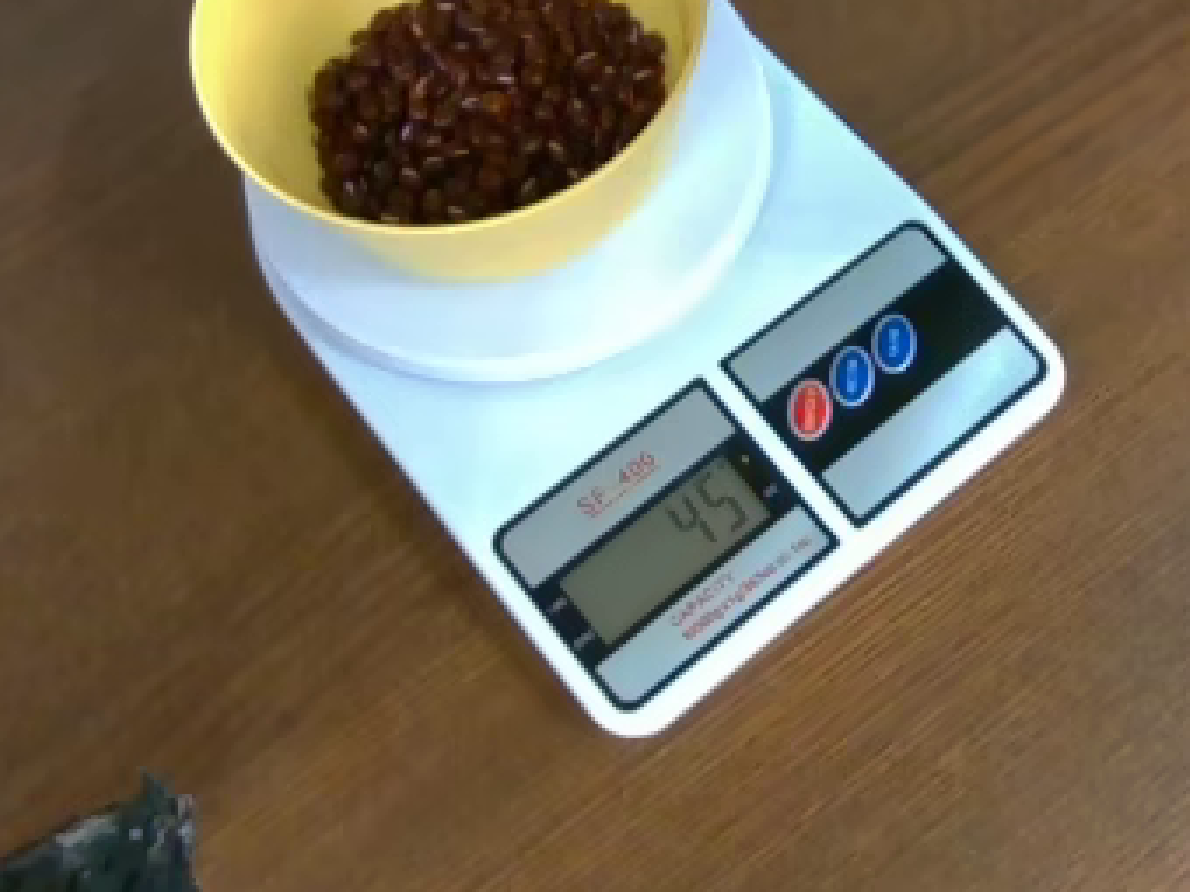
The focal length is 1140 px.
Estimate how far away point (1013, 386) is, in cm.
29.6
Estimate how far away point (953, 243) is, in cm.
30.6
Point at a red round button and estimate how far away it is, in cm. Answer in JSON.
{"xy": [810, 400], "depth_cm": 29.4}
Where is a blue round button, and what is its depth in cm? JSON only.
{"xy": [894, 330], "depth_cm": 29.9}
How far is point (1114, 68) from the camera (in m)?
0.346
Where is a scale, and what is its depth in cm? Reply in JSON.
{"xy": [677, 418], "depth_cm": 29.1}
